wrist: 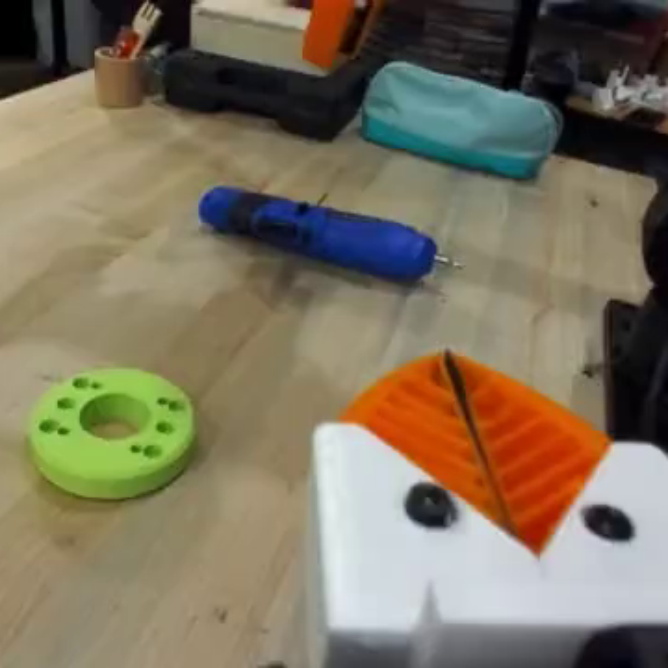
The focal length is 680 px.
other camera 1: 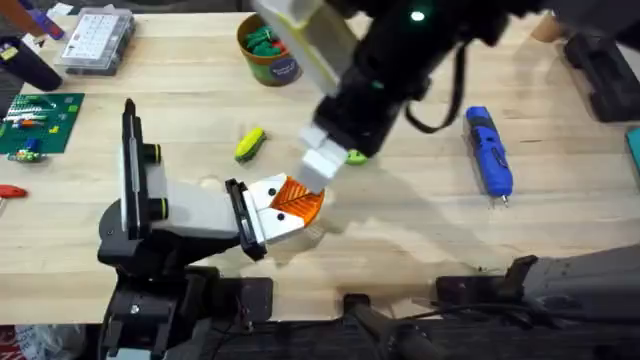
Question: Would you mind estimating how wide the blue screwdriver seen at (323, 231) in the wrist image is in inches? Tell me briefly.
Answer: roughly 1.7in

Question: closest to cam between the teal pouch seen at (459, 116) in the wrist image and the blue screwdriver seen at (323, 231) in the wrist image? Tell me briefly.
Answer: The closer one is the blue screwdriver.

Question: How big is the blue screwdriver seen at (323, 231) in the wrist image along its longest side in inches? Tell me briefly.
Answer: It comes to about 8.3in.

